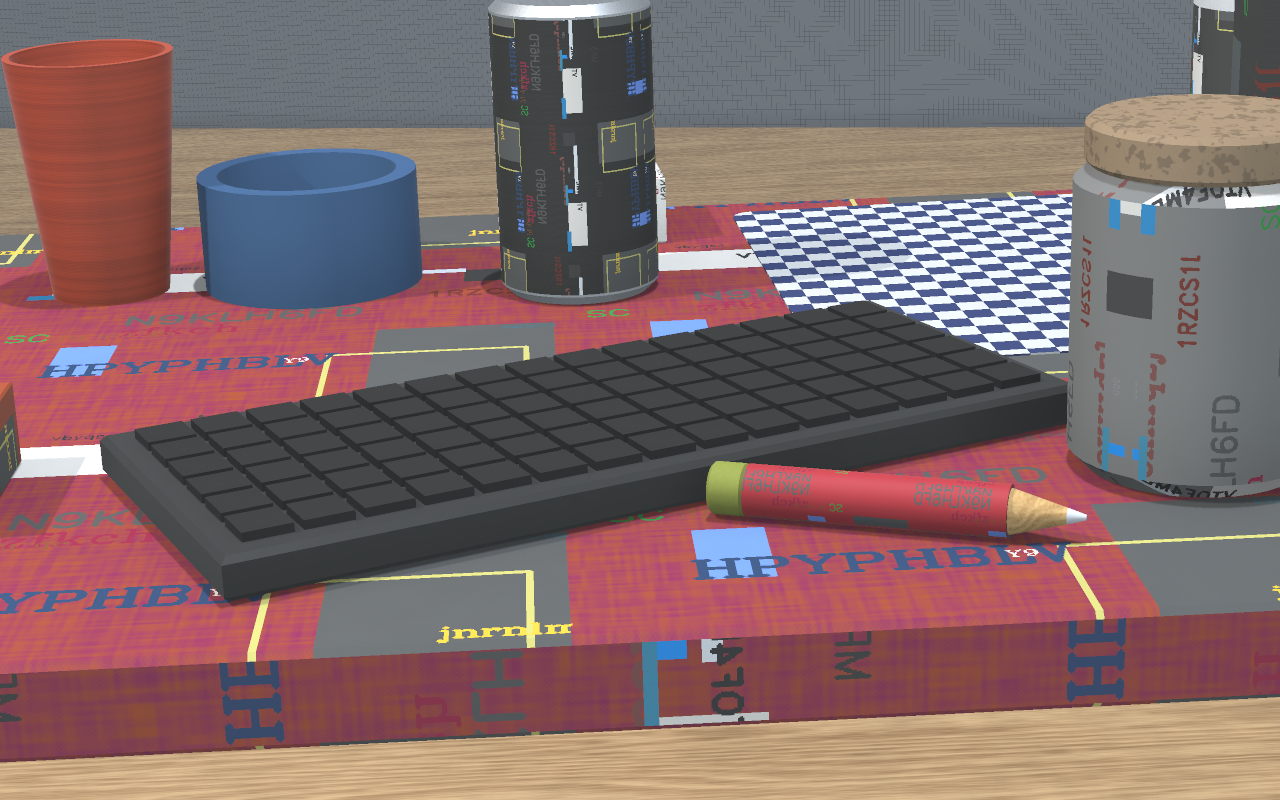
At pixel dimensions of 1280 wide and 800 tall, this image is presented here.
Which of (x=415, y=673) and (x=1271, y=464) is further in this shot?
(x=1271, y=464)

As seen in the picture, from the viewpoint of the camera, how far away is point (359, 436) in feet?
2.497

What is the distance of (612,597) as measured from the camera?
67.3 cm

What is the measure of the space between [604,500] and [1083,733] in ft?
4.453

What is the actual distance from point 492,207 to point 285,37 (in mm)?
874

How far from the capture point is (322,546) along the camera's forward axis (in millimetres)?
684

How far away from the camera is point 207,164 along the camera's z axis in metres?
4.338

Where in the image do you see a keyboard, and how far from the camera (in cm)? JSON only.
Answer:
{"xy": [560, 441], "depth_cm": 75.2}

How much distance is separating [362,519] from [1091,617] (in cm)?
21.2

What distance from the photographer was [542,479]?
72.3cm

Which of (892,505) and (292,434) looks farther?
(292,434)

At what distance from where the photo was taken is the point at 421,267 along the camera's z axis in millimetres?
1019

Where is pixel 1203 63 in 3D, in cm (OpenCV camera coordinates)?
(23.4, -14.0, 98.4)

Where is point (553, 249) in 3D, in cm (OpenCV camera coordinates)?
(-3.5, -6.1, 96.0)

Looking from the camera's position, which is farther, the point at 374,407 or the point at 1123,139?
the point at 374,407

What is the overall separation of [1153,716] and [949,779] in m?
0.215

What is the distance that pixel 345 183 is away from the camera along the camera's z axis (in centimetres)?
104.5

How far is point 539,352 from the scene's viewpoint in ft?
2.974
